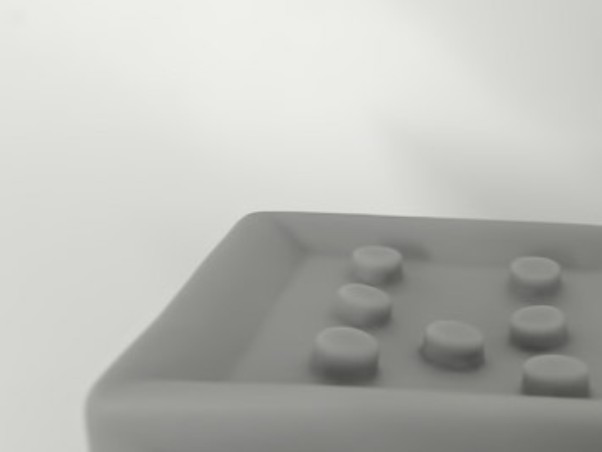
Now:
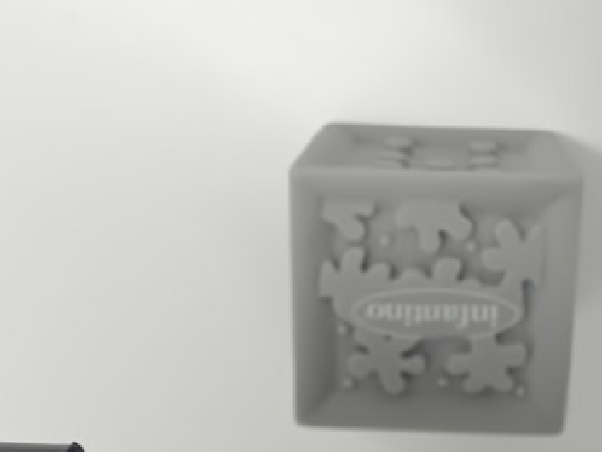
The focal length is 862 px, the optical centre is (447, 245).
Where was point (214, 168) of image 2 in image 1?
[178, 184]
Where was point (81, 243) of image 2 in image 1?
[26, 272]
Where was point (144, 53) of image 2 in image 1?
[94, 53]
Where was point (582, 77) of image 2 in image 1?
out of view
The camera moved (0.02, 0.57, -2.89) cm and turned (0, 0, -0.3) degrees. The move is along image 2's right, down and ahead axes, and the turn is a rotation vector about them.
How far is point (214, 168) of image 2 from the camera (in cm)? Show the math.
Same point in image 1: (178, 184)
Lens distortion: small
With the camera's turn undone = (178, 184) rotated by (0, 0, 0.3) degrees = (178, 183)
Parallax in x = 178 - 214 = -36 px
Pixels from centre = 178 - 447 = -269 px
Depth = (focal length * move right - pixels from centre * move ahead) / parallax = (862 * 0.02 - (-269) * (-2.89)) / (-36) = (17.24 - 777.41) / (-36) = -760.17 / (-36) = 21.1 cm
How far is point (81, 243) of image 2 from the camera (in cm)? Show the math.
Same point in image 1: (26, 272)
Lens distortion: small
With the camera's turn undone = (26, 272) rotated by (0, 0, 0.3) degrees = (26, 270)
Parallax in x = 26 - 81 = -55 px
Pixels from centre = 26 - 447 = -421 px
Depth = (focal length * move right - pixels from centre * move ahead) / parallax = (862 * 0.02 - (-421) * (-2.89)) / (-55) = (17.24 - 1216.69) / (-55) = -1199.45 / (-55) = 21.8 cm
